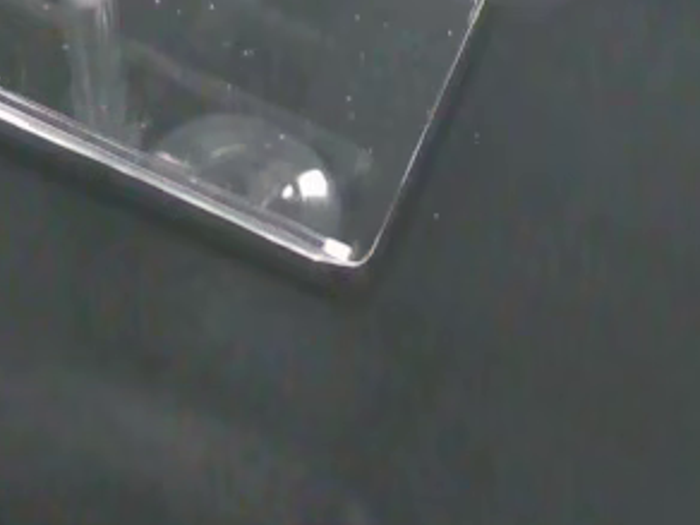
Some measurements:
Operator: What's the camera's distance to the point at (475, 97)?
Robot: 397 mm
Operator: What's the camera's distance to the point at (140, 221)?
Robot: 378 mm
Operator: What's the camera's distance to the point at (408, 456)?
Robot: 376 mm
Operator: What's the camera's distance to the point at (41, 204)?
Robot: 376 mm
